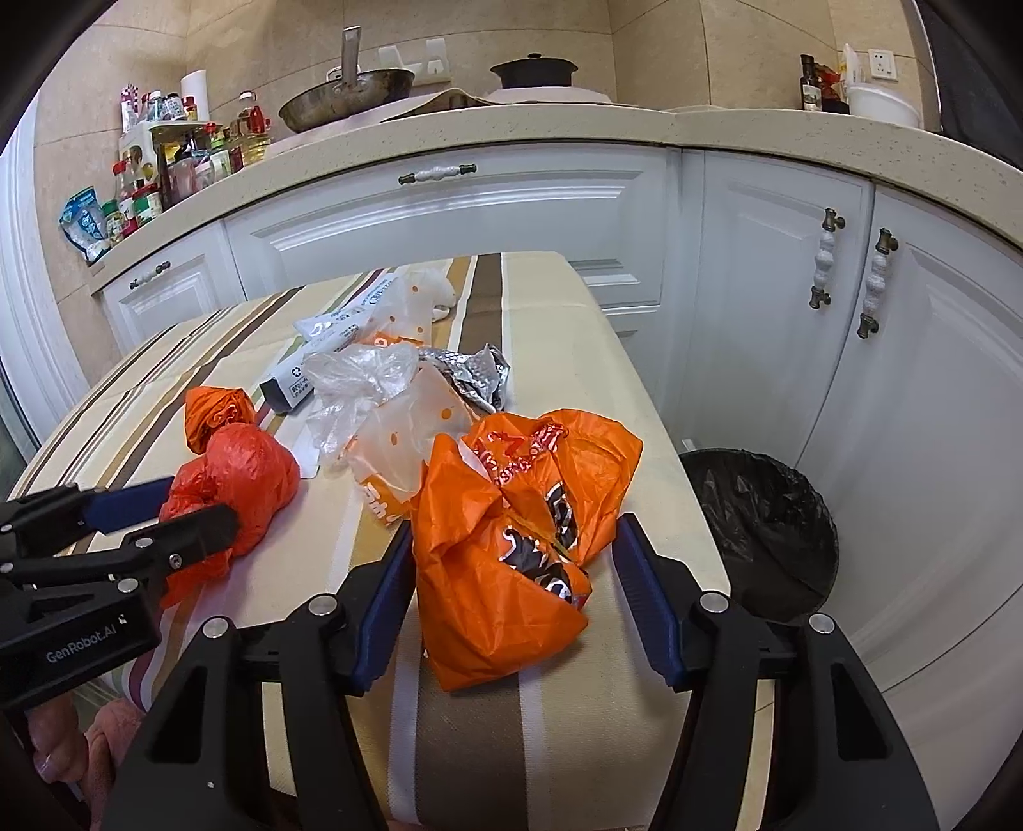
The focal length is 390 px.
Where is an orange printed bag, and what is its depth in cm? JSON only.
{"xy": [516, 503], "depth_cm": 10.3}
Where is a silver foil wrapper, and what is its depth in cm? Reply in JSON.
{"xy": [477, 376], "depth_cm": 20.0}
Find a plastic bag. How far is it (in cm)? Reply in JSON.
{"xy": [247, 472], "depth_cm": 12.8}
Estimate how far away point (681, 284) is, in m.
0.665
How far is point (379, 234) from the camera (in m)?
0.551
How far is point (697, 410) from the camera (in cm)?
71.4
